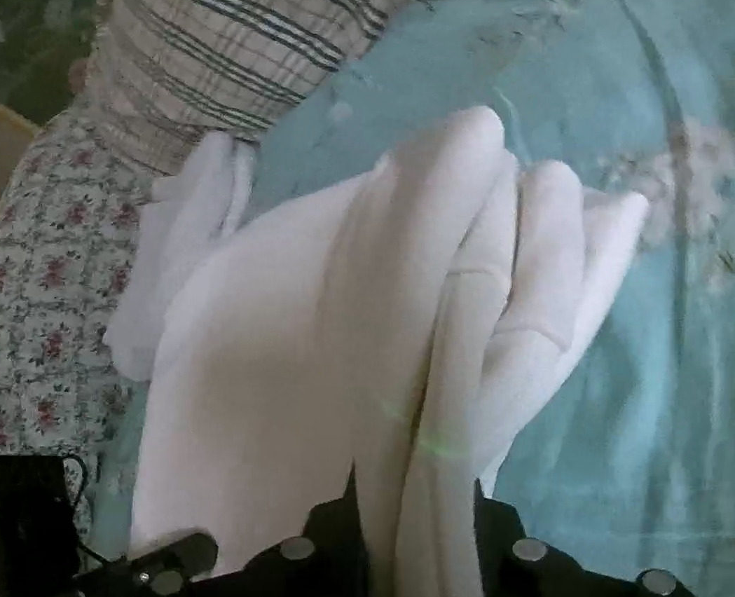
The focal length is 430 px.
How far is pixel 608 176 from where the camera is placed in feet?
0.484

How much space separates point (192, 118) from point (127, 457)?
49.7cm

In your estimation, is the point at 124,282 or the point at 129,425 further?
the point at 124,282

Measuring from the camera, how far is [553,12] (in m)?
0.200

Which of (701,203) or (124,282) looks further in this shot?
(124,282)

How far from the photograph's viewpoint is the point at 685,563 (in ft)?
0.239

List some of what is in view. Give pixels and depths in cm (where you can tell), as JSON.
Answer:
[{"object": "white garment", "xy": [416, 289]}, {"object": "flowered fabric", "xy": [17, 331]}, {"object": "small white cloth", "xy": [178, 232], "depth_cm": 52.9}]

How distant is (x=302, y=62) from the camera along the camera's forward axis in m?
0.420

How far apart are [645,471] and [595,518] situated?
2.1 centimetres

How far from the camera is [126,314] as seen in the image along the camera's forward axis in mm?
645

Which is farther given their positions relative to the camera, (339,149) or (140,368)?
(140,368)

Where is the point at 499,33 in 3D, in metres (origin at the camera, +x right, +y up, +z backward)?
(0.079, 0.176, -0.233)

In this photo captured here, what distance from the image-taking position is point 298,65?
1.395 ft

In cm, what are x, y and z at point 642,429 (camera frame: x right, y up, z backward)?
(7.7, -3.5, -9.9)

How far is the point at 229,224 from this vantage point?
544 millimetres

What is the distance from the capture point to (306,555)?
7.2 cm

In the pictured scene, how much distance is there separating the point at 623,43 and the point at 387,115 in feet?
0.621
